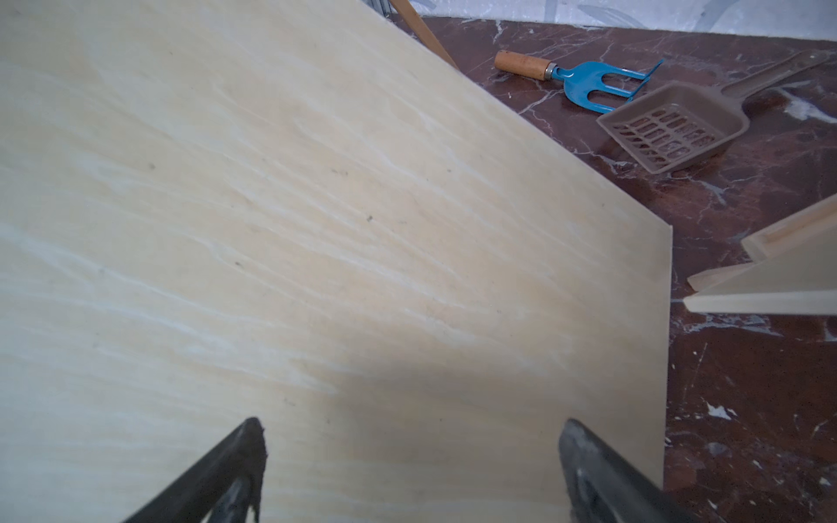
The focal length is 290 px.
Is the board near (301,240) left or right of the gripper, and by how much? No need to be exact. Left 56 mm
How far should you strafe to line up with the brown slotted scoop? No need to be exact. Right 274 mm
Is it a move to the right to line the TCP up with the blue garden fork? Return a boolean. True
how far ahead along the gripper direction is the brown slotted scoop
No need to be exact. 274 mm
